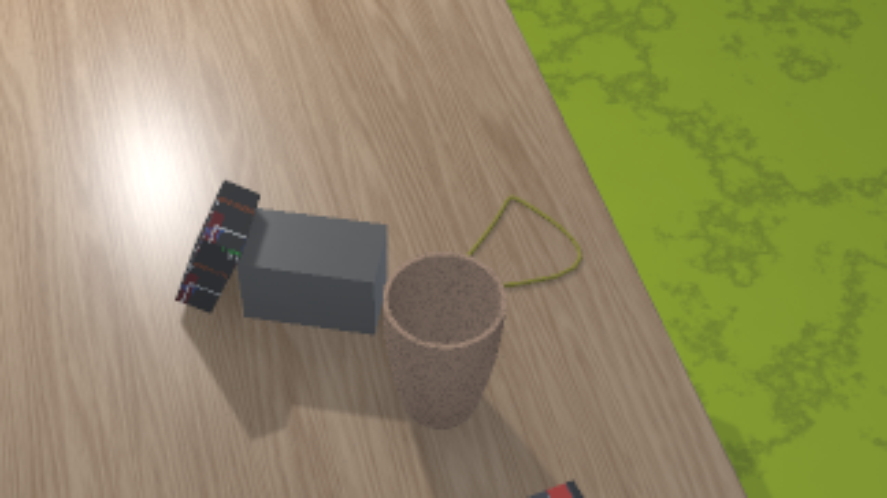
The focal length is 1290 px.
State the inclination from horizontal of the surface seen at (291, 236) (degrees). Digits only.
0
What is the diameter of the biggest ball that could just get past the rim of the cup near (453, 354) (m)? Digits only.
0.067
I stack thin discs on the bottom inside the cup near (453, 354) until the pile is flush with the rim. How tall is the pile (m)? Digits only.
0.097
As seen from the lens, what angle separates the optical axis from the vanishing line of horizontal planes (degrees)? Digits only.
49
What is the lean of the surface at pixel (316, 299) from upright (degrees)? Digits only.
0
